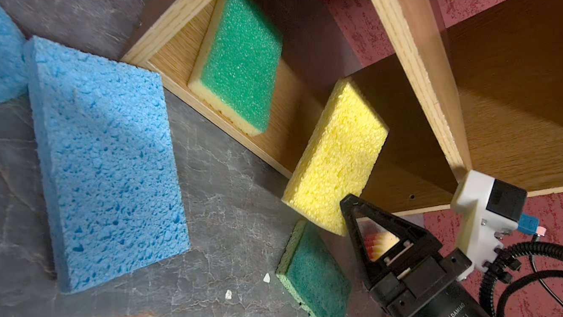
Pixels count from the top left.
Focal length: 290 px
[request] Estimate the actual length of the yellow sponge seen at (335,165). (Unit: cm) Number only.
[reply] 12.4
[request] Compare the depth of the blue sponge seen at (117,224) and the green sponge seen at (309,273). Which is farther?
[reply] green sponge
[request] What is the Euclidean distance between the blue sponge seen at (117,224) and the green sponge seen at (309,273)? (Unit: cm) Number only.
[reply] 19.5
